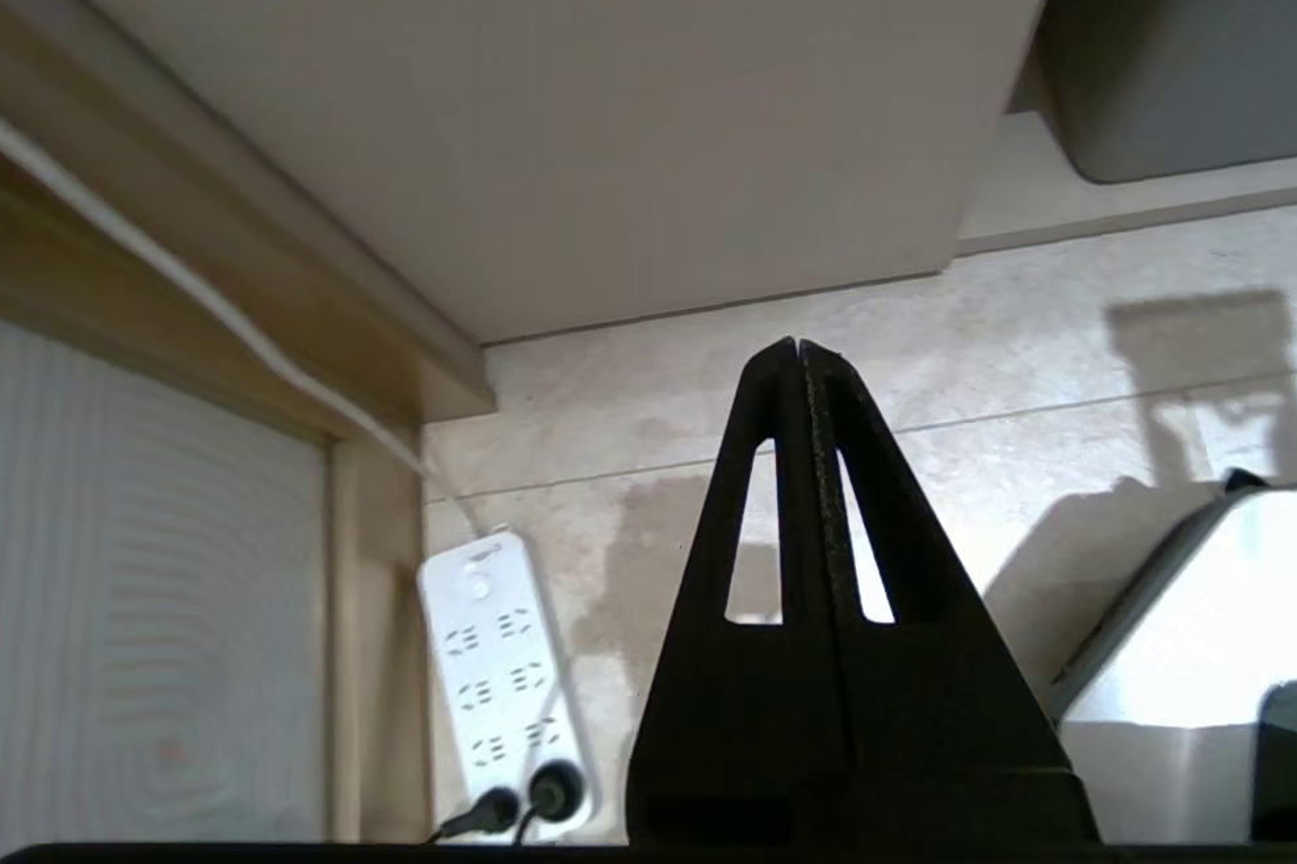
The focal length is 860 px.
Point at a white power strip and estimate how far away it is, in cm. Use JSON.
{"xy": [487, 619], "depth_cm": 68.3}
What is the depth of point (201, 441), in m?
0.507
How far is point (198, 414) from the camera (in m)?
0.509
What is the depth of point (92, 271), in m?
0.414
